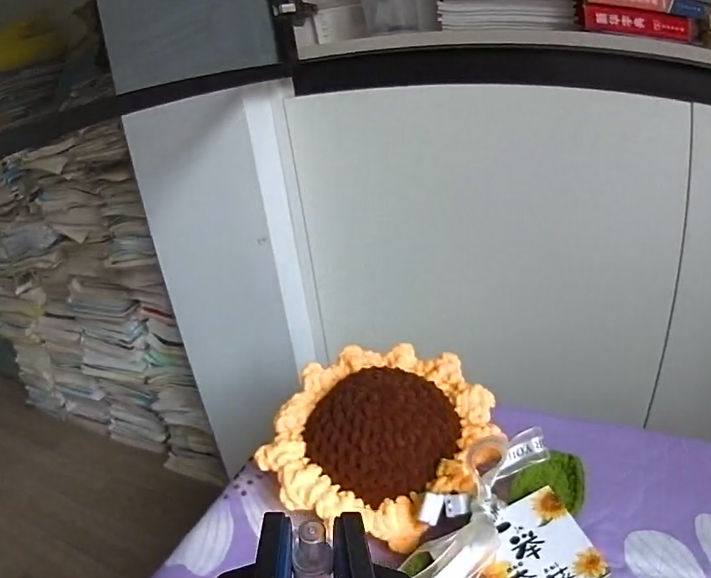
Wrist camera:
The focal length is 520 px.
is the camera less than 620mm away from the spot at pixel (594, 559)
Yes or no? Yes.
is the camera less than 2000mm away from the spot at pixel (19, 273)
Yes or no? Yes.
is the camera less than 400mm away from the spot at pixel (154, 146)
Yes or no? No.
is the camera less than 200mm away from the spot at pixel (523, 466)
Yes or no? No.
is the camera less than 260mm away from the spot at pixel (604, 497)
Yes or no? No.
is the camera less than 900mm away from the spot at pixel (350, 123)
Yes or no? Yes.
